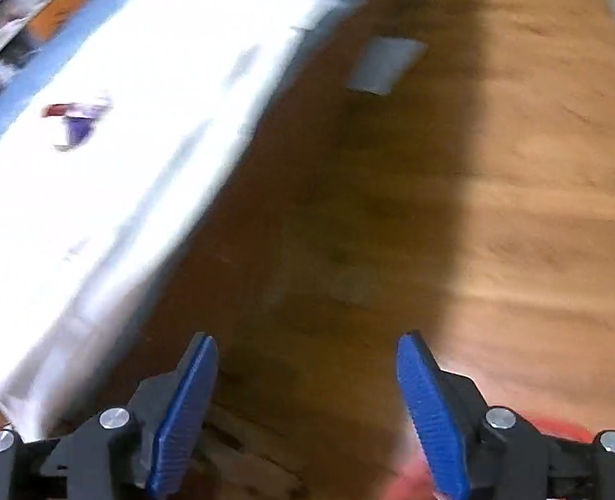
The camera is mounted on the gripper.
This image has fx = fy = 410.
Relative to the camera, pixel (x=379, y=282) sits at a depth of 765mm.
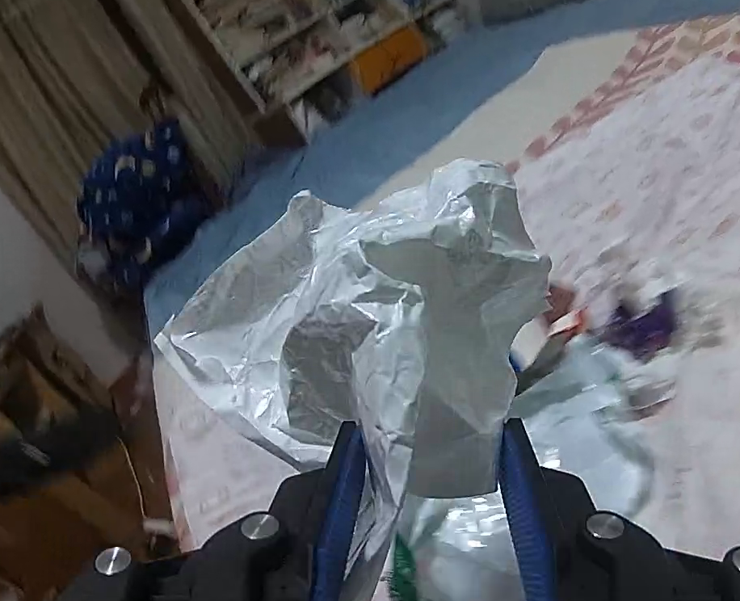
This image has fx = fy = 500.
Relative to the camera, pixel (x=113, y=254) sits at a depth of 1973mm.
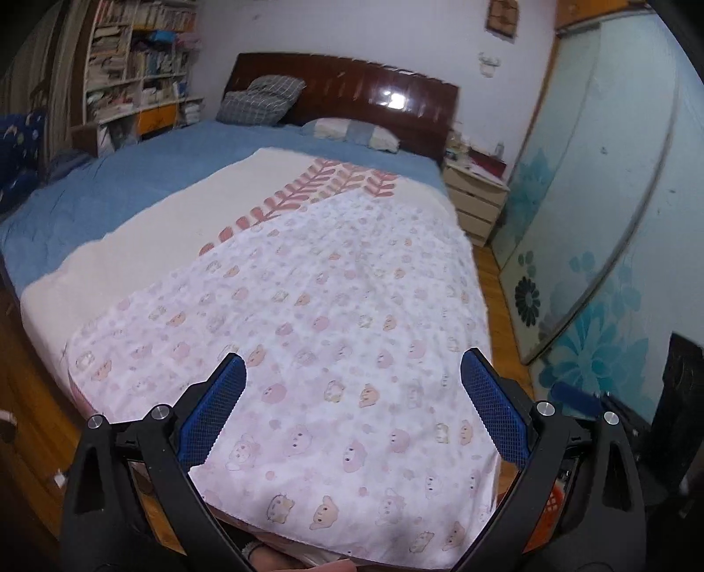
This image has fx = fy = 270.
Relative to the camera, pixel (x=190, y=339) sits at a depth of 322mm.
